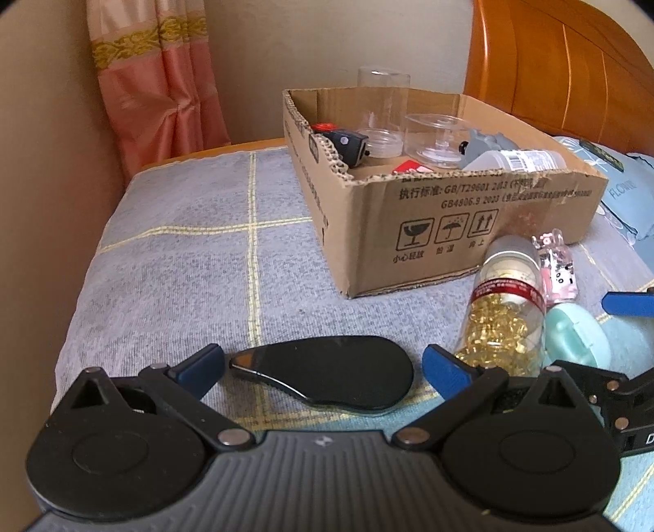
1. Which object has the greater depth, the surface at x=205, y=265 or the cardboard box at x=450, y=221?
[A] the surface at x=205, y=265
[B] the cardboard box at x=450, y=221
A
2. Which object has the greater depth, the surface at x=167, y=192 or the surface at x=576, y=306?
[A] the surface at x=167, y=192
[B] the surface at x=576, y=306
A
3. Which object has the greater depth, the surface at x=281, y=135 or the mint-green oval case at x=576, y=338?
[A] the mint-green oval case at x=576, y=338
[B] the surface at x=281, y=135
B
4. Which object has the greater depth, the surface at x=251, y=99 or the surface at x=453, y=163?
[A] the surface at x=453, y=163
[B] the surface at x=251, y=99
B
5. Estimate depth: the surface at x=458, y=255.
[A] 6.9 in
[B] 14.5 in
[C] 64.7 in
[D] 30.6 in
A
